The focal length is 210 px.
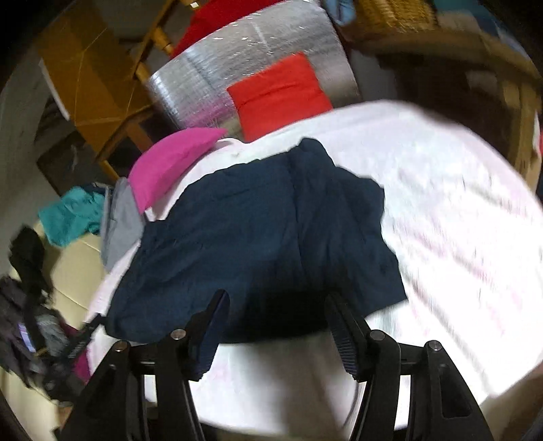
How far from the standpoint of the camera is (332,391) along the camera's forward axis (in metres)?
0.140

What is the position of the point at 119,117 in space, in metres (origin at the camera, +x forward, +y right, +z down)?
(0.694, -0.776, -0.605)

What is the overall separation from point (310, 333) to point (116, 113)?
120.3 cm

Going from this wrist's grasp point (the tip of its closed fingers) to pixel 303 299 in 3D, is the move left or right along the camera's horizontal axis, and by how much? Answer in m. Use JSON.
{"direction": "right", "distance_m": 0.023}

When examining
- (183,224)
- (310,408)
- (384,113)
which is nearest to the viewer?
(310,408)

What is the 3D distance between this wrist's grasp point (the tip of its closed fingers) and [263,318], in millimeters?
61

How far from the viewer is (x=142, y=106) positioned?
794mm

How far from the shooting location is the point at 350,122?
477 mm

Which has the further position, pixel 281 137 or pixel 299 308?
pixel 281 137

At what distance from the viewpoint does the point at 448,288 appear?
144mm

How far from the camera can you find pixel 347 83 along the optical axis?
28.94 inches

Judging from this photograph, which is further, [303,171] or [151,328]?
[303,171]

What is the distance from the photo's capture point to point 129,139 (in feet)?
2.627

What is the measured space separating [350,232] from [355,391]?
0.146 m

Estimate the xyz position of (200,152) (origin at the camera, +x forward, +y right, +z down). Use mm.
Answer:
(626, -248, -290)

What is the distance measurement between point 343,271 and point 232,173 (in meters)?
0.263

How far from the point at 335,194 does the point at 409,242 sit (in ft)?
0.332

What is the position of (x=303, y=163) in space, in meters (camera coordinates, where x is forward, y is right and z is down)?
(0.290, 0.042, -0.110)

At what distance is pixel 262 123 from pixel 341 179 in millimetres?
635

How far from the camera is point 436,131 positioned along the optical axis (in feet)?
0.976

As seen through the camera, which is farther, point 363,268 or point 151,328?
point 151,328

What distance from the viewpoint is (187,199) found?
0.352 m

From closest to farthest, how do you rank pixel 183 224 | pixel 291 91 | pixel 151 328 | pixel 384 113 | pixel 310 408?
pixel 310 408 < pixel 151 328 < pixel 183 224 < pixel 384 113 < pixel 291 91

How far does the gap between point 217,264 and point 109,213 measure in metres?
0.802

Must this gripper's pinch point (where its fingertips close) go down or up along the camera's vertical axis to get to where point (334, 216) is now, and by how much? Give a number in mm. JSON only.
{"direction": "up", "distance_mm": 59}

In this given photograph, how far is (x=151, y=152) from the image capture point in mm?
622

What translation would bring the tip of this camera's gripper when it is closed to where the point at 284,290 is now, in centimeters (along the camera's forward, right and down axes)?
(5.0, 0.8, 0.9)
